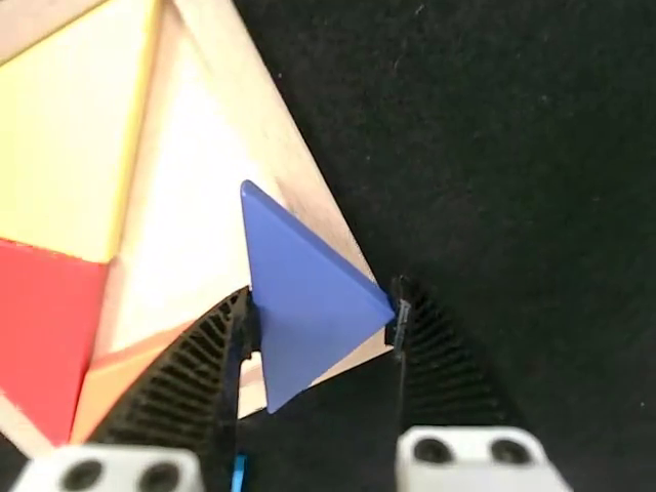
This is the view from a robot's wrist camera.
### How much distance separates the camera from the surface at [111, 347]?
146 mm

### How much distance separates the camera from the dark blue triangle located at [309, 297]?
116 mm

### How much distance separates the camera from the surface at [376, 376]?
154 mm

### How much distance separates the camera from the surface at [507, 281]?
144 mm

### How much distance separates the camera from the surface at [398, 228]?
135 mm

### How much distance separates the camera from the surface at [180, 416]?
84 mm

